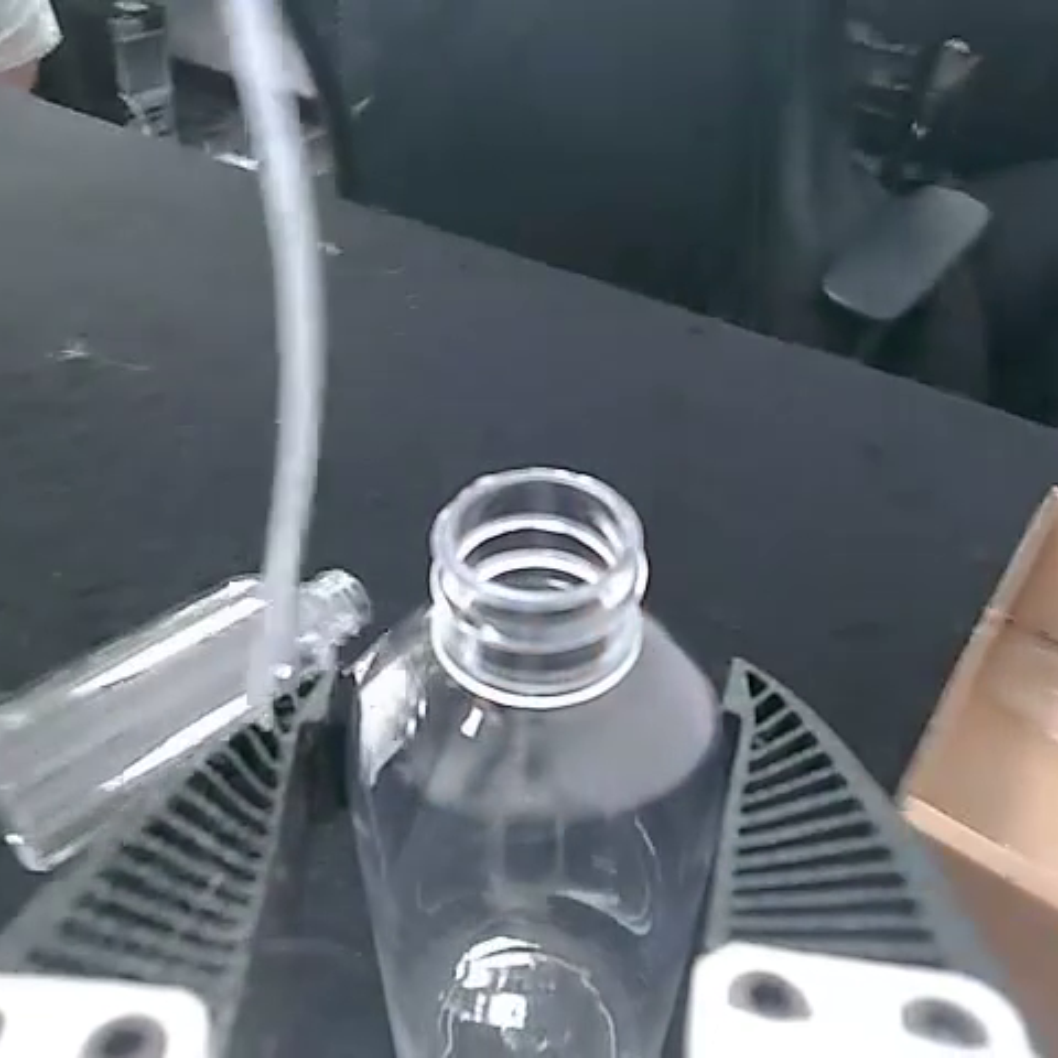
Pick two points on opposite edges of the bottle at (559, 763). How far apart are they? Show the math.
Real size ~ 4.1 cm
Edges: (351, 763), (713, 763)
Size in pixels = 713 - 351 = 362 px
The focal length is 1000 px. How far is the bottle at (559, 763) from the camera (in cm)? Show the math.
Depth = focal length * real size / size in pixels = 1000 * 4.1 / 362 = 11.3 cm
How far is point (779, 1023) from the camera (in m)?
0.071
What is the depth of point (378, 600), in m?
0.311
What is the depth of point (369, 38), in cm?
74.7
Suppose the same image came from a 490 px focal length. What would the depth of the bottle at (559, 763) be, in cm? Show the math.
Depth = focal length * real size / size in pixels = 490 * 4.1 / 362 = 5.5 cm
